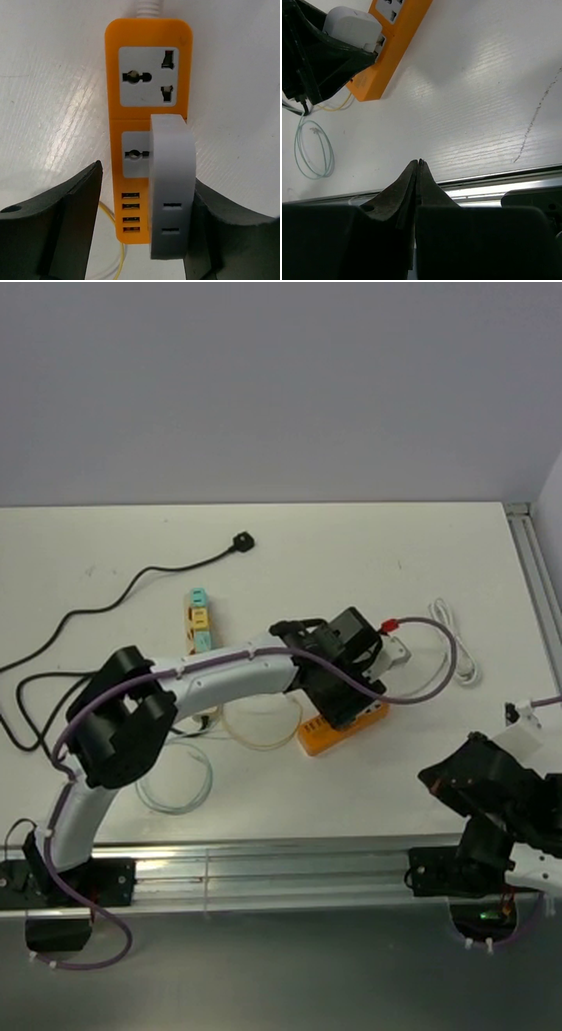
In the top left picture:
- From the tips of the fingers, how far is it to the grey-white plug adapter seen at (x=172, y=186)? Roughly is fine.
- 6 cm
